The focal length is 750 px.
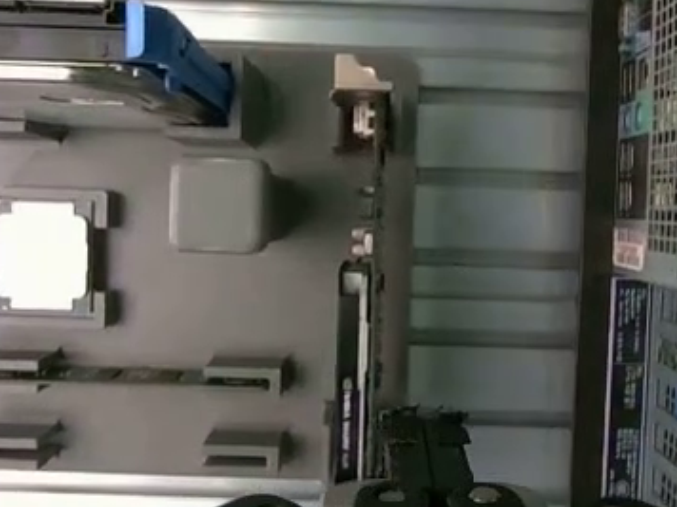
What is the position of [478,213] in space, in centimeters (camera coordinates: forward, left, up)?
(36.3, -6.8, 2.0)

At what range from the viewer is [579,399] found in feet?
1.15

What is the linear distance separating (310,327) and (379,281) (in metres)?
0.08

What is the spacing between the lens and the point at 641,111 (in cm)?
31.4

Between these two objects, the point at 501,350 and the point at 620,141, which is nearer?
the point at 620,141

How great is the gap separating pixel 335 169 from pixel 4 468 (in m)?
0.20

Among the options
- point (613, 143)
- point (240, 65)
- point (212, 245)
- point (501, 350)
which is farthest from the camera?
point (501, 350)

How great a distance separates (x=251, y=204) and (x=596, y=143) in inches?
7.62

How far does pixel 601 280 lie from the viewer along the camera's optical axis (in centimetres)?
34.8

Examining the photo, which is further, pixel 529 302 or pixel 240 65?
pixel 529 302

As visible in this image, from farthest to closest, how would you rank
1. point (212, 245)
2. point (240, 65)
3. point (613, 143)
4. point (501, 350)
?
point (501, 350) → point (613, 143) → point (240, 65) → point (212, 245)

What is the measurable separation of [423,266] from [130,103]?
6.61 inches

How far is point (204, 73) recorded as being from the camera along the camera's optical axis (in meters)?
0.28

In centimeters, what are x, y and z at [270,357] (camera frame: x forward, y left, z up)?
(36.8, 3.2, -5.0)

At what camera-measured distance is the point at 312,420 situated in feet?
1.21

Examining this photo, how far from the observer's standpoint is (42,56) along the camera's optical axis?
0.21 m

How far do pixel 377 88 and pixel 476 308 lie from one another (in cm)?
16.1

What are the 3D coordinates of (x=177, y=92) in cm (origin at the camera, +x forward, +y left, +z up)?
(25.1, 5.3, 5.4)

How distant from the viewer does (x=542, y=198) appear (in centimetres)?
36.0

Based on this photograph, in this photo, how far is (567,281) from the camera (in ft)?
1.19

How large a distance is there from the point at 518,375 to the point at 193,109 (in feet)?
0.66

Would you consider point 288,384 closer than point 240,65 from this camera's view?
No

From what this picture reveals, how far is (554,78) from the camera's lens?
13.98 inches
